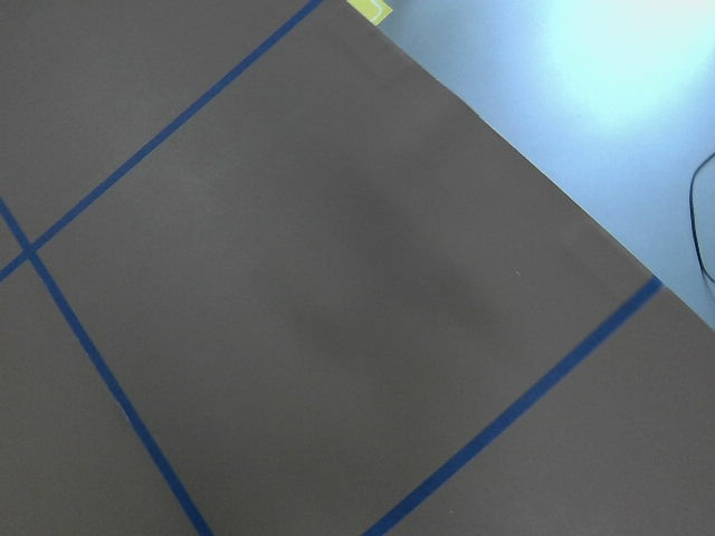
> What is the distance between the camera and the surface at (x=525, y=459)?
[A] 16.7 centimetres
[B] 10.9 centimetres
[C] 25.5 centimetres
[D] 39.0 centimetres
D
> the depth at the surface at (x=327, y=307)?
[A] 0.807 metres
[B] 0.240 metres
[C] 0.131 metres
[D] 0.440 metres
D
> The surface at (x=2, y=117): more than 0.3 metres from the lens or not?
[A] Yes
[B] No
A
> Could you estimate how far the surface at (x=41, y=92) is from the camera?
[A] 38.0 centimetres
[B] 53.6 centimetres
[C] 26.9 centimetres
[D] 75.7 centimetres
B
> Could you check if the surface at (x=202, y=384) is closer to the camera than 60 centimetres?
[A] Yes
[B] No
A
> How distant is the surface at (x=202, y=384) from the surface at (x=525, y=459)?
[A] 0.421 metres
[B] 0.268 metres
B
